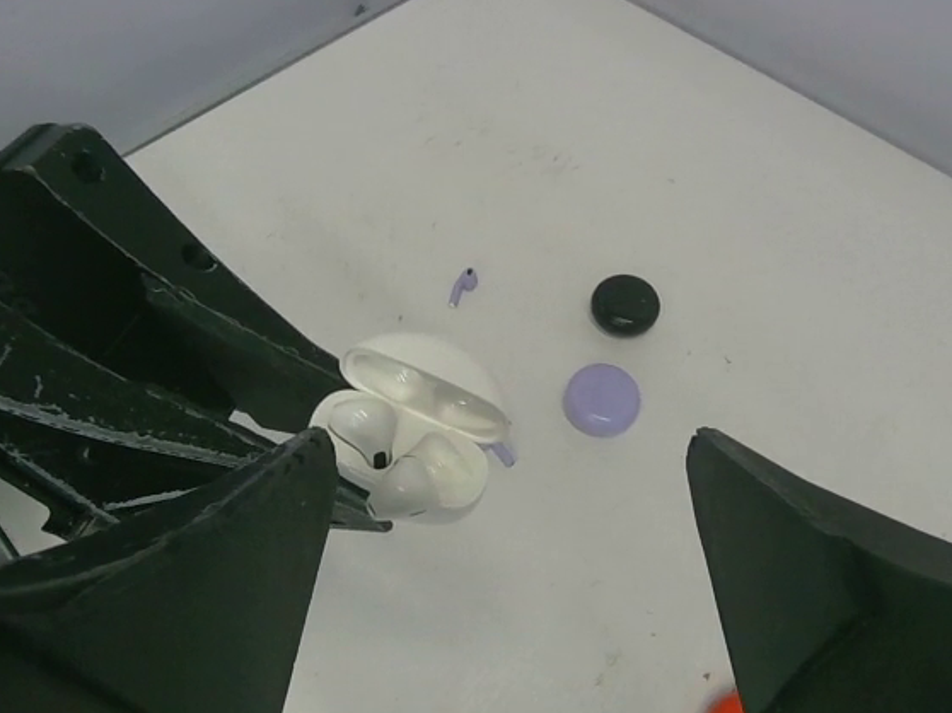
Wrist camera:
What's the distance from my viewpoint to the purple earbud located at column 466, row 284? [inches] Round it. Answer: Looks like 19in.
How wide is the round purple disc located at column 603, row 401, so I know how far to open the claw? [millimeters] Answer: I'd estimate 49mm.
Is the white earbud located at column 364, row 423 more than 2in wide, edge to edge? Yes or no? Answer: No.
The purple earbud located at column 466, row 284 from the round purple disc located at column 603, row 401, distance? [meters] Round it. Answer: Straight line: 0.14m.
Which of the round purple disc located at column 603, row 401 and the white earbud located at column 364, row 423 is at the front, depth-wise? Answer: The white earbud is in front.
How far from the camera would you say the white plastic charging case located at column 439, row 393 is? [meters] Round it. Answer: It's 0.17m away.
